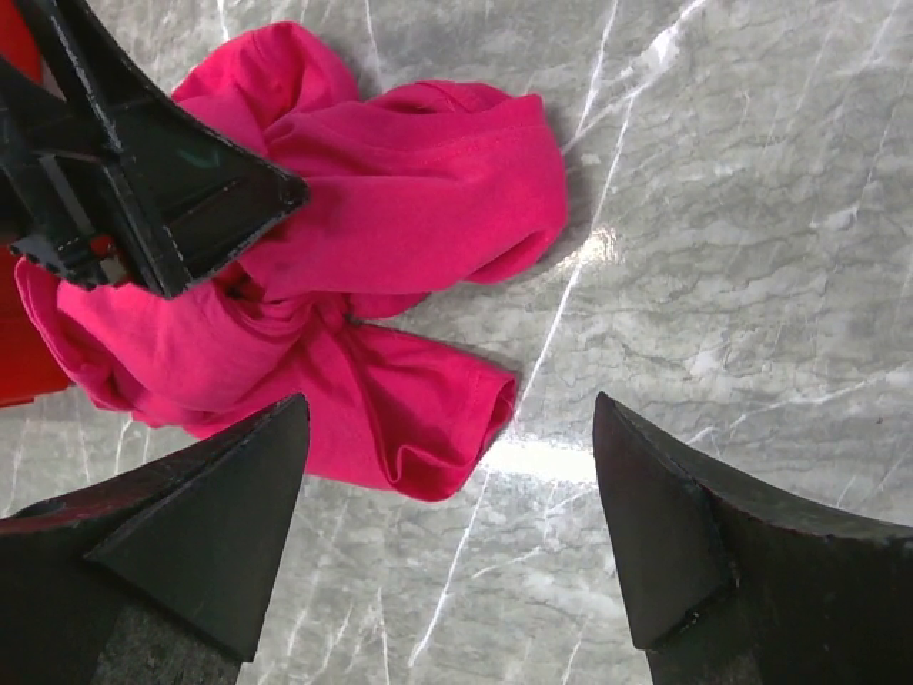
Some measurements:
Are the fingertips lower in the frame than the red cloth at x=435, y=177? yes
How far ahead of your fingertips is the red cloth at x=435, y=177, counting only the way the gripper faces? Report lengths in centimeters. 13 cm
